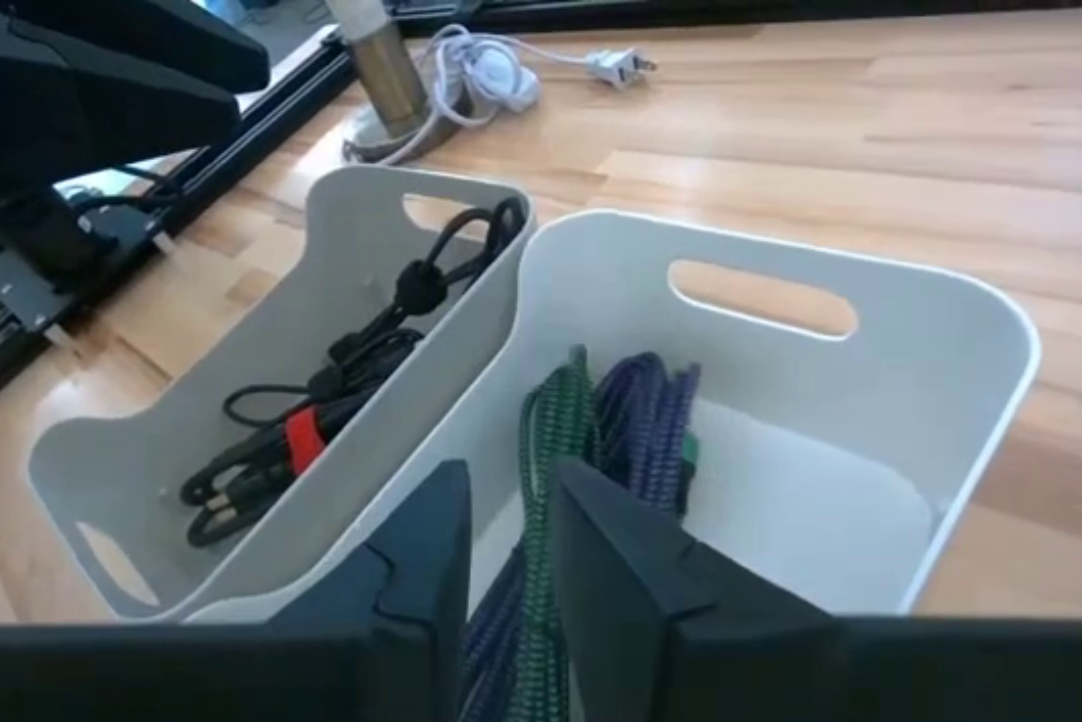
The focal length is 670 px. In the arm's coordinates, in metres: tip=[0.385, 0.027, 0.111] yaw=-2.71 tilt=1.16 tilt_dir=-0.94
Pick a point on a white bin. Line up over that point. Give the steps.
White bin: pixel (111, 467)
Spot straight below the gripper: (662, 707)
Offset right in the picture ~ -0.200 m
Offset up in the picture ~ 0.103 m
Picture right, in the arm's axes = (cos(yaw), sin(yaw)) = (cos(-2.71), sin(-2.71)) = (-0.908, -0.418)
Picture up, in the arm's axes = (-sin(yaw), cos(yaw)) = (0.418, -0.908)
Move = offset right * picture right + offset up * picture up = -0.200 * (-0.908, -0.418) + 0.103 * (0.418, -0.908) = (0.225, -0.010) m
New position = tip + move = (0.385, 0.027) + (0.225, -0.010) = (0.610, 0.017) m
Distance to move = sqrt(0.225**2 + (-0.010)**2) = 0.225 m
Lined up before moving (within 0.02 m)? 0.225 >= 0.02, so no
